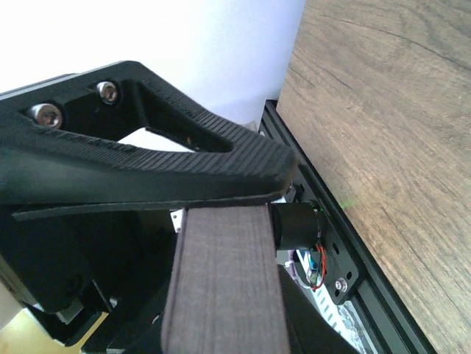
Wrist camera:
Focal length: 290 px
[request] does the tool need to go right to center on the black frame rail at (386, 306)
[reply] yes
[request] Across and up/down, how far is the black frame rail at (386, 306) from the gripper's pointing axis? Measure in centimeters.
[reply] 14.5cm right / 15.9cm down
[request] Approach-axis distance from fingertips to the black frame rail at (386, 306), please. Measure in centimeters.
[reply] 12.7cm
